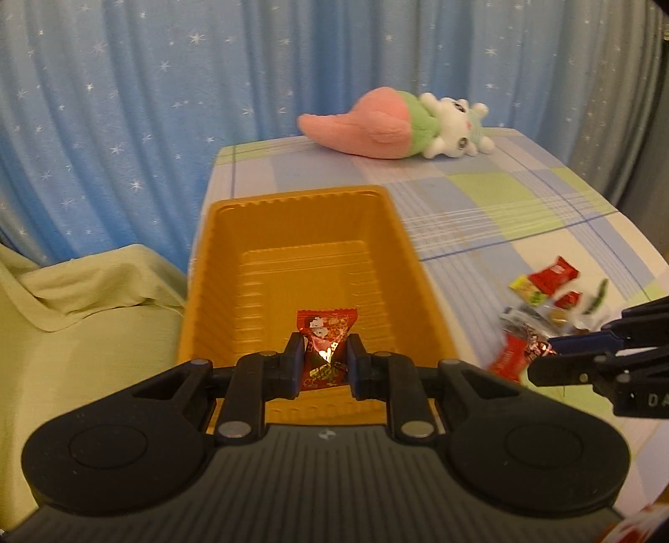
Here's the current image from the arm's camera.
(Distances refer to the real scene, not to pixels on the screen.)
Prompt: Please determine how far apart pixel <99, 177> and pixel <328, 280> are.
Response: Around 0.732 meters.

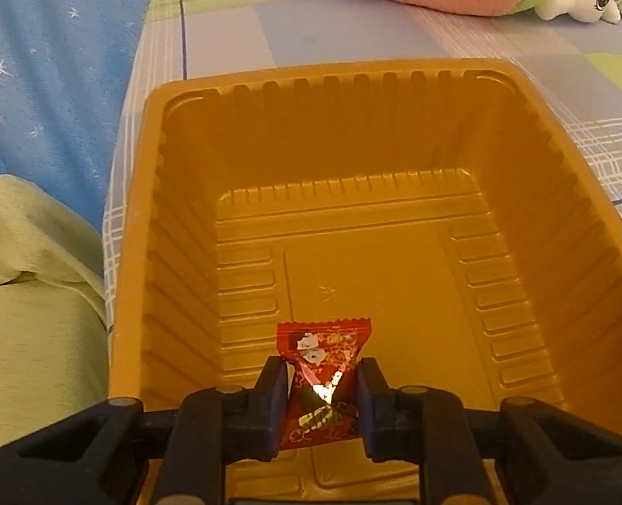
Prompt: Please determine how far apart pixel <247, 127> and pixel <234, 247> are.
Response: Around 0.066 meters.

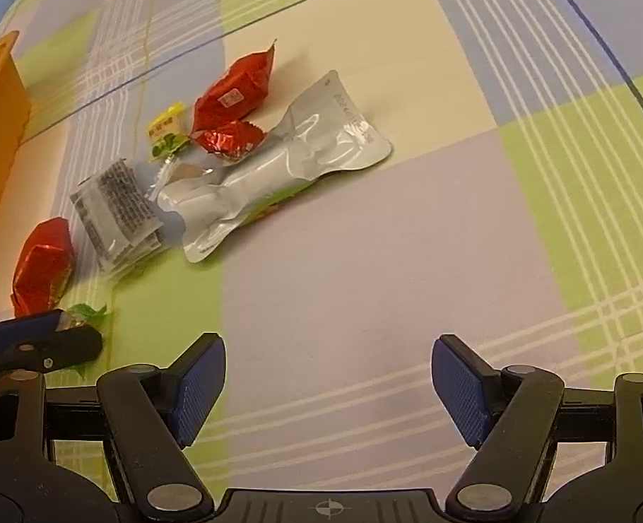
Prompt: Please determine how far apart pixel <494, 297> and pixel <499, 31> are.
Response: Around 0.157 meters.

